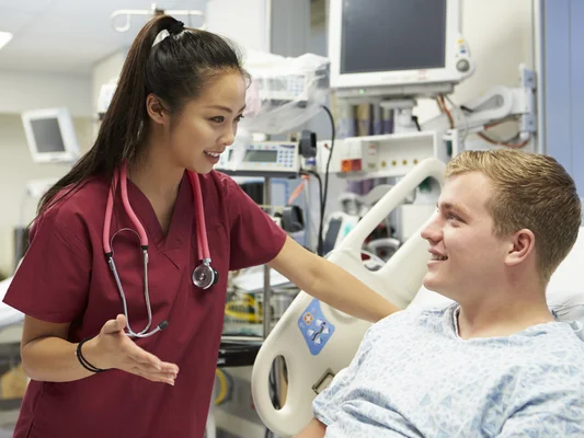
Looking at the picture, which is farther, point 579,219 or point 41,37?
point 41,37

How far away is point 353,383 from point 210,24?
3.91 m

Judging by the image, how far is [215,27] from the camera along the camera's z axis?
487 cm

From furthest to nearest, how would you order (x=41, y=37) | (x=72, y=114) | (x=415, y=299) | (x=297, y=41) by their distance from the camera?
(x=72, y=114), (x=41, y=37), (x=297, y=41), (x=415, y=299)

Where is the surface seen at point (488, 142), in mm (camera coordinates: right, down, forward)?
(846, -328, 3197)

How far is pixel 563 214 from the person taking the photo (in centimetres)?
127

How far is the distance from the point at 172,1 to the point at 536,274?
5.00m

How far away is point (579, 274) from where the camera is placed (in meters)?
1.53

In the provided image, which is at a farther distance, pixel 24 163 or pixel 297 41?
pixel 24 163

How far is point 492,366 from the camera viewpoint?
1175 mm

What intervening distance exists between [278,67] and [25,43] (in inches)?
216

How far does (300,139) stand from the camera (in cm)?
260

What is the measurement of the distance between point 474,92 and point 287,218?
1316mm

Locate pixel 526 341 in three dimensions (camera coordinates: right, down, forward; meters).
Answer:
(0.38, 0.20, 1.20)

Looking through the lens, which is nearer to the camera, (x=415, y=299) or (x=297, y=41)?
(x=415, y=299)

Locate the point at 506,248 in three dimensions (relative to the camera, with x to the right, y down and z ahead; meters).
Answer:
(0.37, 0.05, 1.28)

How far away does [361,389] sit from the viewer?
4.45ft

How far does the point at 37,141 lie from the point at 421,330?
548 centimetres

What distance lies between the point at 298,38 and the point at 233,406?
2.07 metres

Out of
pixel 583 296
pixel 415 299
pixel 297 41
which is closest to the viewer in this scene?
pixel 583 296

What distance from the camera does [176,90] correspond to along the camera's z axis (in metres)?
1.40

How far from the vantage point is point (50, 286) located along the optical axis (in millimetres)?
1354

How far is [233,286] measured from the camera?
9.36ft
